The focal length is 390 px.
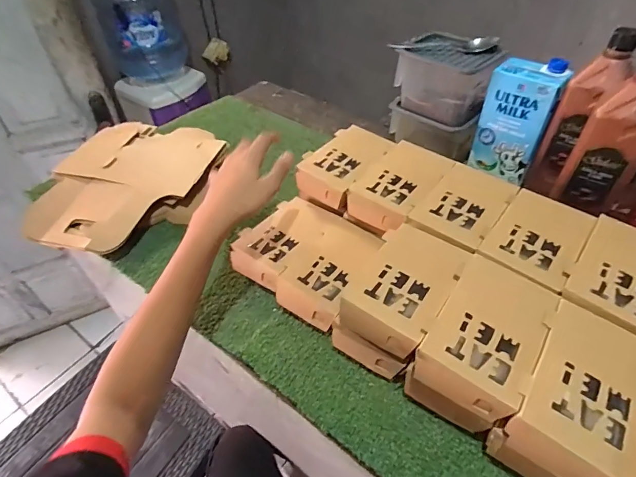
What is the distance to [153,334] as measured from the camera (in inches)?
15.07

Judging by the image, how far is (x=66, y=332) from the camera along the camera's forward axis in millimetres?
1742

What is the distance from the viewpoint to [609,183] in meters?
0.509

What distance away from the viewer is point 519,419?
329 millimetres

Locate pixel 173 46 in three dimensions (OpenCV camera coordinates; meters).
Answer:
(-0.531, -0.702, 1.397)

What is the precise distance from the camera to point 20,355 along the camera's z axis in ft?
5.533

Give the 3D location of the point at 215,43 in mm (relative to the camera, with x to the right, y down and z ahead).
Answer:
(-512, -968, 1903)

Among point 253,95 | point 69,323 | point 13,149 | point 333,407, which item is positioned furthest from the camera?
point 69,323

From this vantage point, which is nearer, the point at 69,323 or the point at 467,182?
the point at 467,182

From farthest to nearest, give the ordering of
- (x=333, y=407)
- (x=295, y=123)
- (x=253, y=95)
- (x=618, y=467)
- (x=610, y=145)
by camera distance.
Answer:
1. (x=253, y=95)
2. (x=295, y=123)
3. (x=610, y=145)
4. (x=333, y=407)
5. (x=618, y=467)

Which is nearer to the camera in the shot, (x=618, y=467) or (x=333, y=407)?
(x=618, y=467)

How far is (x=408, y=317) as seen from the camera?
1.285 ft

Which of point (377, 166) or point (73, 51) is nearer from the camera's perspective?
point (377, 166)

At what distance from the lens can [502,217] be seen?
491mm

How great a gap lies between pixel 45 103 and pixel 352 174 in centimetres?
109.9

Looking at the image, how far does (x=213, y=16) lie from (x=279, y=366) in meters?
1.905

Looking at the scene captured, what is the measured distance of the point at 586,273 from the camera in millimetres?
424

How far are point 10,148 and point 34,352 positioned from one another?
986 mm

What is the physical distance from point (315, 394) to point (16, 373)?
176.9cm

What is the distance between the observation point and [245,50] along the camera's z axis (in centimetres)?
202.2

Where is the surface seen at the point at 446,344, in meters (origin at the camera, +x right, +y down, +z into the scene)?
(0.119, 0.098, 0.363)

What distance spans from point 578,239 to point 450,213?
14.4 centimetres

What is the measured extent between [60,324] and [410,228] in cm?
186.0
